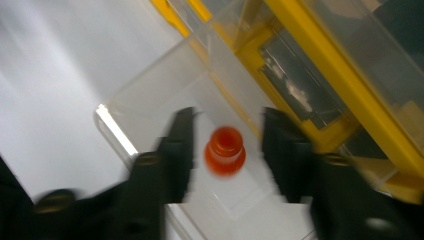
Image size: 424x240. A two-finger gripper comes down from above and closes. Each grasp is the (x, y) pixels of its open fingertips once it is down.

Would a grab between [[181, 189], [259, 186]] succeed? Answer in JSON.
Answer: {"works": false, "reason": "misses"}

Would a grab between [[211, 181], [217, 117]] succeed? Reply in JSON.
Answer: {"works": true}

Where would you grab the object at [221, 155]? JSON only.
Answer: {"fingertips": [[202, 178], [241, 122]]}

